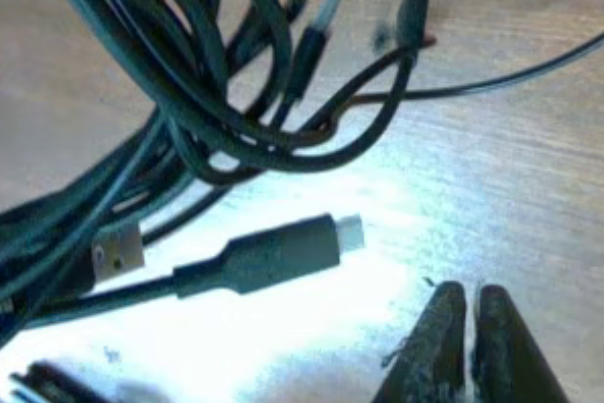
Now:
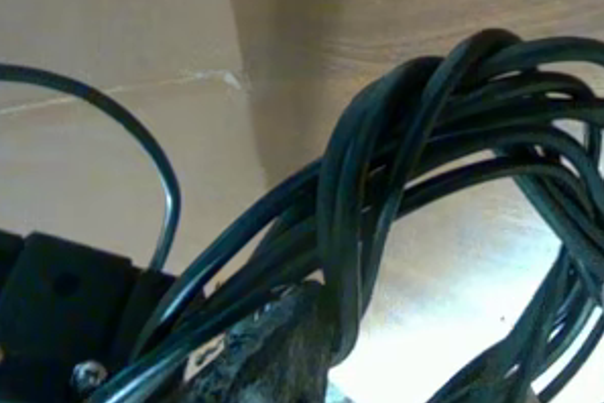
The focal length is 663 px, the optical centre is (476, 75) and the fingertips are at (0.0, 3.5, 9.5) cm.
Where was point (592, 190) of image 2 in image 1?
[204, 45]
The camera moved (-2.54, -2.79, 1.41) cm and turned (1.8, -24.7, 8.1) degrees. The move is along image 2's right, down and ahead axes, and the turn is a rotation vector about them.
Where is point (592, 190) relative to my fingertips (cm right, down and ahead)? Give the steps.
Match in image 1: (204, 45)
Lens distortion: small
Without the rotation = (204, 45) rotated by (-1.8, 24.7, -8.1) degrees = (503, 84)
Parallax in y = 84 - 190 = -106 px
Pixels from centre = 84 - 75 = 9 px
Depth = (focal length * move down - pixels from centre * move ahead) / parallax = (663 * (-2.79) - 9 * 1.41) / (-106) = (-1849.77 - 12.69) / (-106) = -1862.46 / (-106) = 17.6 cm
Right of the camera = (x - centre x) * depth / focal length = (592 - 476) * 17.6 / 663 = 3.1 cm
Down from the camera = (y - centre y) * depth / focal length = (190 - 75) * 17.6 / 663 = 3.1 cm
From the fingertips = (right, down, depth) - fingertips = (3.1, 3.1, 17.6) - (0.0, 3.5, 9.5) = (3.1, -0.4, 8.1) cm
Is that point where the fingertips would close? no
